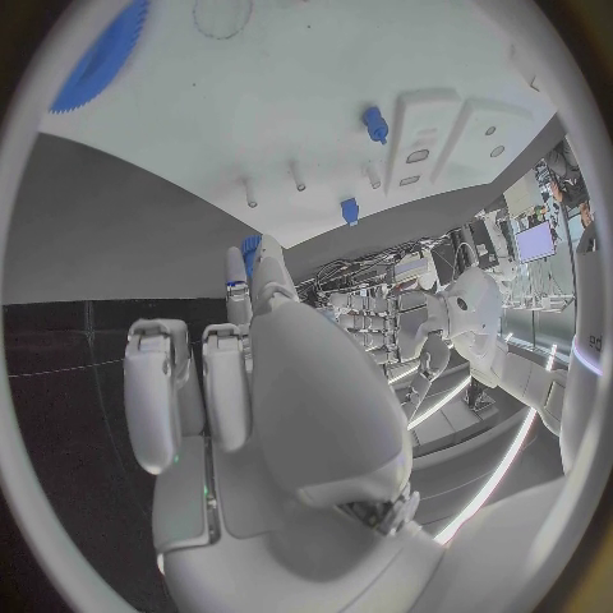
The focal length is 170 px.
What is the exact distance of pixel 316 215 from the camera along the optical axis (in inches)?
8.31

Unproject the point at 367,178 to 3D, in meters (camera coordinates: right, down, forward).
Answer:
(0.070, -0.110, 0.156)

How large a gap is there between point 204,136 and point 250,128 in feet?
0.093

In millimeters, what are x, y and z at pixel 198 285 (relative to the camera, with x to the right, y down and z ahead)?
(-224, -38, 336)

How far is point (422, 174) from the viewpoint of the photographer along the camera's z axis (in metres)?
0.142

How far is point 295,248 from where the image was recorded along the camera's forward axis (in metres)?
0.314

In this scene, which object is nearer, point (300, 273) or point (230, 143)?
point (230, 143)

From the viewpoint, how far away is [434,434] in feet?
8.174

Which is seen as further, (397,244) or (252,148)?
(397,244)

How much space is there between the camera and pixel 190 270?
0.254 metres

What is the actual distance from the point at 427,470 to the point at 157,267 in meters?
3.834

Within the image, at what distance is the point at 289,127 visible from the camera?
0.088 meters

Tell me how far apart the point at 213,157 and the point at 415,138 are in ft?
0.506

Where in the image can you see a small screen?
(533,239)

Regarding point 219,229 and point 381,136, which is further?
point 219,229

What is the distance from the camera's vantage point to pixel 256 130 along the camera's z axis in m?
0.084

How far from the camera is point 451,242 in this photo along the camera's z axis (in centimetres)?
46.0

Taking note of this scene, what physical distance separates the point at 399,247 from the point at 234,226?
51.8 centimetres
